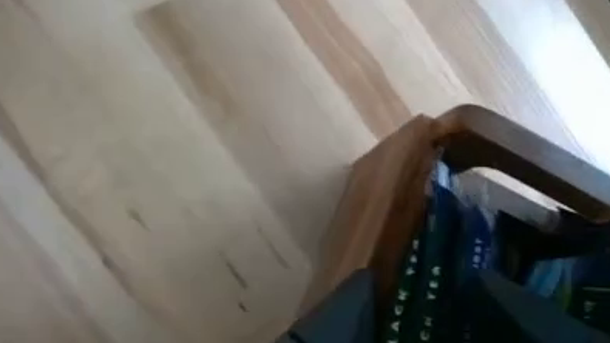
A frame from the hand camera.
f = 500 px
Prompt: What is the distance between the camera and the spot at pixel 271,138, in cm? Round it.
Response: 16 cm.

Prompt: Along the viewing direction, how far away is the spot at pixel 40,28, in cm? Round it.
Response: 15 cm.

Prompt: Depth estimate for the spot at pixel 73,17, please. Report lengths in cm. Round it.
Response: 16 cm.

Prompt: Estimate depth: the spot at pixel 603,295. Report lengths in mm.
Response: 101 mm.

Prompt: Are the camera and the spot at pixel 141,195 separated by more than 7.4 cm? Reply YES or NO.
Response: YES.

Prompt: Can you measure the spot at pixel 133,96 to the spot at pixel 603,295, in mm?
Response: 136 mm.

